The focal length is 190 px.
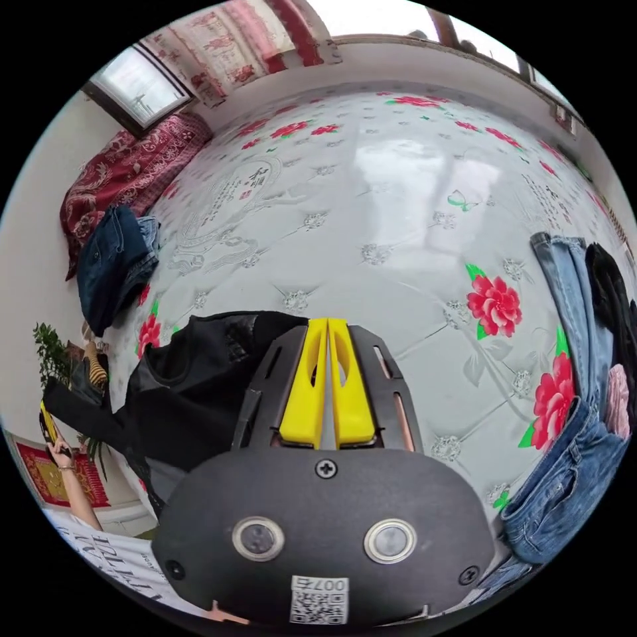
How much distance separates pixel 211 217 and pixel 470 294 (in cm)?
51.3

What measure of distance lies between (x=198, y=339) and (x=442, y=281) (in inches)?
12.61

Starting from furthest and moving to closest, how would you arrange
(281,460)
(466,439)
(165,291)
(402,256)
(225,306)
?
(165,291), (225,306), (402,256), (466,439), (281,460)

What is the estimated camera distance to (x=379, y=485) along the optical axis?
0.039m

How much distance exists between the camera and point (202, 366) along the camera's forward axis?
22.9 centimetres

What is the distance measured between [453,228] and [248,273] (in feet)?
0.968

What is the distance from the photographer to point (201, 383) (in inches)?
8.67

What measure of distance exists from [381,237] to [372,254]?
0.029 m

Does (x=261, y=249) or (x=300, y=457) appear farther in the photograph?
(x=261, y=249)

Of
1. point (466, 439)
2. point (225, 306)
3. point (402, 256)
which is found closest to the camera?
point (466, 439)

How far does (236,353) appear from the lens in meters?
0.210

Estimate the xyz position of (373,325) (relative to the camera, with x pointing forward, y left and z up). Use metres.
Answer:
(0.189, -0.056, 0.000)

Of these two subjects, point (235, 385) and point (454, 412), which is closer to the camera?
point (454, 412)

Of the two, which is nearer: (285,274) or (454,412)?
(454,412)

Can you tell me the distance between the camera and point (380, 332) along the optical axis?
0.185 m

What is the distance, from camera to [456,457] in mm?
129

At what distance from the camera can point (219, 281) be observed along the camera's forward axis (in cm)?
27.9

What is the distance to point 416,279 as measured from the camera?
188 mm

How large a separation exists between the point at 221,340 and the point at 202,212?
403 mm

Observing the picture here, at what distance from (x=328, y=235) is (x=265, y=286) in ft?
0.359

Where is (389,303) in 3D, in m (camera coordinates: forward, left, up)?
(0.190, -0.073, 0.024)

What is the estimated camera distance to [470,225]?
0.598 feet

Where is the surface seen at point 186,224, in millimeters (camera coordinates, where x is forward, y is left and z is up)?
(398, 372, 281)
